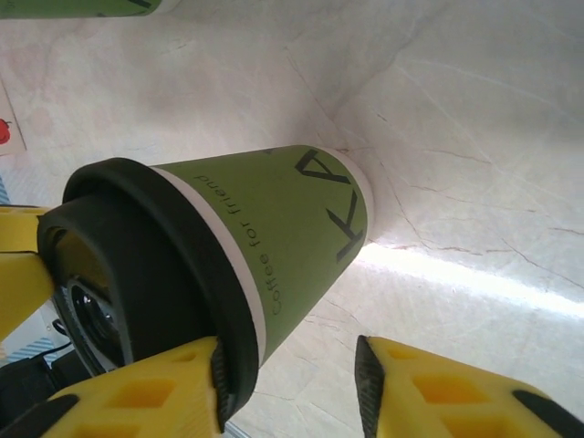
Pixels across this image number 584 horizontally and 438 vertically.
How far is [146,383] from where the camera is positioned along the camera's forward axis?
2.75 inches

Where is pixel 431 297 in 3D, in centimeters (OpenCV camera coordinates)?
(6.8, 3.7, 17.0)

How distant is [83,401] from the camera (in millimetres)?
61

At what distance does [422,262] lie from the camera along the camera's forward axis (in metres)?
0.167

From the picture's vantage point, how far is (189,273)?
0.279 ft

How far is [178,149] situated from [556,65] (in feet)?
0.707

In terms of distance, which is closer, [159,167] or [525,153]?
[159,167]

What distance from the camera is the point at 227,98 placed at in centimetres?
20.9

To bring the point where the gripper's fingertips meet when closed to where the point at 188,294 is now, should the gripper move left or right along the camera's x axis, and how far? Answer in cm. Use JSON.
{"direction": "left", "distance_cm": 2.5}

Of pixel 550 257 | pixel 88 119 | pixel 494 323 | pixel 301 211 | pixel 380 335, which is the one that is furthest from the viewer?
pixel 88 119

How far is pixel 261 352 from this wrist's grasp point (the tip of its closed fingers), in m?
0.008

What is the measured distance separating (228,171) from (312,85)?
87 millimetres

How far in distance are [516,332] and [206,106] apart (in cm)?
20.2

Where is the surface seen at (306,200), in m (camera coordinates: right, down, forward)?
(0.006, -0.007, 0.118)

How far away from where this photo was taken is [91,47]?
0.280m

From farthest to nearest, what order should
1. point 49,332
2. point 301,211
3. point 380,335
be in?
point 49,332 → point 380,335 → point 301,211

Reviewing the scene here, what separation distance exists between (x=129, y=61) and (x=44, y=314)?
2.143 ft

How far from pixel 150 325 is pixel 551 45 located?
0.144 metres

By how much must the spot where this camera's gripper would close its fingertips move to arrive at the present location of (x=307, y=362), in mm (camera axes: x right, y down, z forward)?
(12, 62, 152)

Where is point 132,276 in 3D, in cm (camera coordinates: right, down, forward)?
(-3.5, 1.3, 8.1)

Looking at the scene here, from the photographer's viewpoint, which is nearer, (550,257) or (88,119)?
(550,257)

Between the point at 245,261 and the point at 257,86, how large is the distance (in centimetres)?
13.2

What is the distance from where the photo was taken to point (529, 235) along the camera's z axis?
0.136m

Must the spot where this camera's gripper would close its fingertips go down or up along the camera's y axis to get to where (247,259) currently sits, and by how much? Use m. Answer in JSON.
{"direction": "up", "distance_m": 0.025}

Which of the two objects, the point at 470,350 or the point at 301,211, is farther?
the point at 470,350

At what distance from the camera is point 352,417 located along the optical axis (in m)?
0.235

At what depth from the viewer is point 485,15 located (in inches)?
4.78
